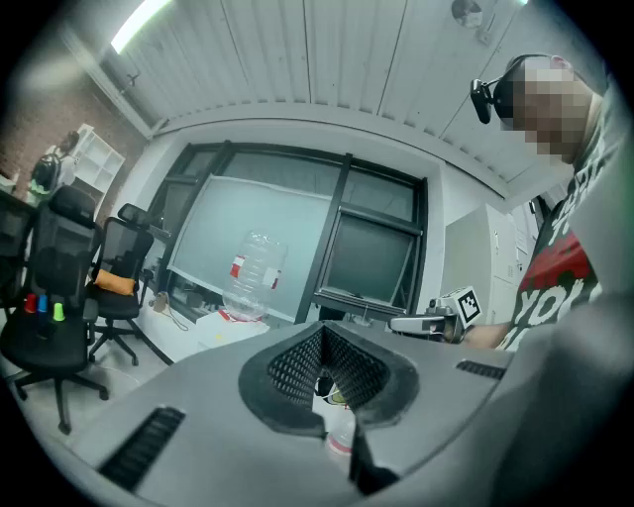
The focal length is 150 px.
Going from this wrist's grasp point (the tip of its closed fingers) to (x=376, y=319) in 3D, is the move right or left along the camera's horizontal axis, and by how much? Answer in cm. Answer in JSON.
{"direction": "right", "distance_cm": 46.2}

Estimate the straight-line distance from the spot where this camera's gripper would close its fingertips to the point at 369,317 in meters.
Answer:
1.20

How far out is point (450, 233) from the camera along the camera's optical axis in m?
0.96

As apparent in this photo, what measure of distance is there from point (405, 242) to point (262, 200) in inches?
60.01

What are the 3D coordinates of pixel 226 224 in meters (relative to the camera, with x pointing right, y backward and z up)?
(-0.969, -1.402, 0.265)

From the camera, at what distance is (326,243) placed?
1233mm

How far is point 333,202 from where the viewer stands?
52.90 inches

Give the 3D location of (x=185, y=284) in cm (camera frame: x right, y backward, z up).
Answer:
(-143.3, -127.0, -37.5)

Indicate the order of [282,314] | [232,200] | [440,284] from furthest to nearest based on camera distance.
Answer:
[232,200], [282,314], [440,284]

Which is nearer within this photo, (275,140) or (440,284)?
(440,284)

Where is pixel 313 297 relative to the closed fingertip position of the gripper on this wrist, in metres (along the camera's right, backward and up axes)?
(-0.057, -1.026, -0.320)

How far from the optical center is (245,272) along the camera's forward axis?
63.7 centimetres

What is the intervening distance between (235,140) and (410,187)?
2.35 m

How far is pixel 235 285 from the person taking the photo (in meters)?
0.62

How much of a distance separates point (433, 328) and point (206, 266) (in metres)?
1.72

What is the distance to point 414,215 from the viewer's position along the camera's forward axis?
1.46 m

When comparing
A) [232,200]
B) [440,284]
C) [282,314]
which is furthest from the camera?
[232,200]

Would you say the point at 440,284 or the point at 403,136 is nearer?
the point at 440,284

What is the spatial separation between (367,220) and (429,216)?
0.64 meters

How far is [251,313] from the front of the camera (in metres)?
0.66

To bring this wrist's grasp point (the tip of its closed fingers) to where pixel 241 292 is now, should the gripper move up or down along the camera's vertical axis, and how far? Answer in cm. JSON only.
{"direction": "down", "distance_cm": 14.3}

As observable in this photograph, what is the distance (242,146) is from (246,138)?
136mm

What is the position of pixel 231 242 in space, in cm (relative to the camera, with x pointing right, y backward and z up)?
(-87.4, -135.9, 7.6)

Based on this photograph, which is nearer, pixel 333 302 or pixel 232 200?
pixel 333 302

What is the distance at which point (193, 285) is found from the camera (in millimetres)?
1273

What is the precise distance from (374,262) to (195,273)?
5.873 feet

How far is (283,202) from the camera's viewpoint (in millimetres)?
1461
